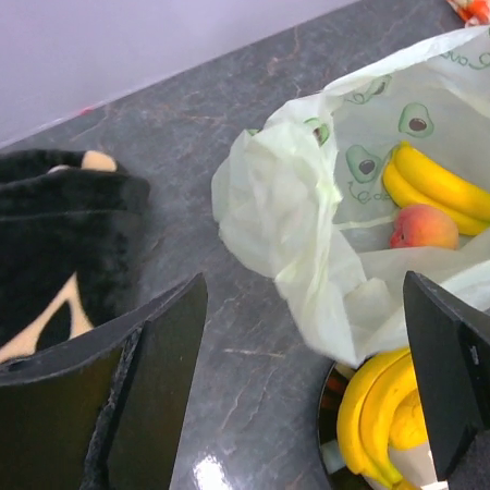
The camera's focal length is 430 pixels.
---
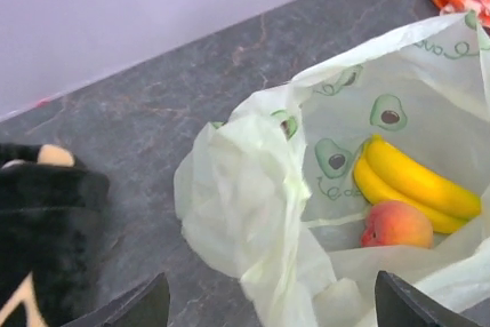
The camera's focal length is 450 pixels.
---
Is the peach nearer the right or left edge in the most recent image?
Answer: right
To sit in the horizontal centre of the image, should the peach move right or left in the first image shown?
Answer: left
